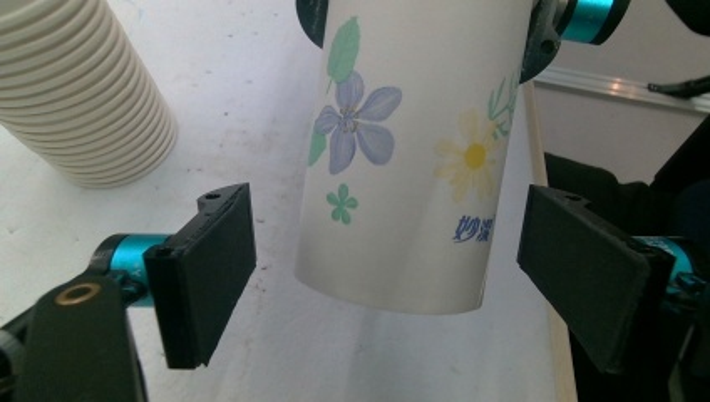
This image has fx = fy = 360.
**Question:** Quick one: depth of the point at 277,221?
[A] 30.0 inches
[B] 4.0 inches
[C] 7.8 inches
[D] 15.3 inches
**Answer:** [C]

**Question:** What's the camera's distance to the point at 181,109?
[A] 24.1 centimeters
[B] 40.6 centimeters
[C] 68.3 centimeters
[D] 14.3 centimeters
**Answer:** [A]

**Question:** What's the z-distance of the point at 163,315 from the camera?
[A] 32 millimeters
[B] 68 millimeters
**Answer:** [B]

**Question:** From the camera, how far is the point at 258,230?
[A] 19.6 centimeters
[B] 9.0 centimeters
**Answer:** [A]

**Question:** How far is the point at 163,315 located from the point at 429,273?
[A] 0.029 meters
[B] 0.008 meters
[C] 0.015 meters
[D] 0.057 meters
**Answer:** [D]

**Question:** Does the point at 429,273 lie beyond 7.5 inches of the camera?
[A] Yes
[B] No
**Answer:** [B]

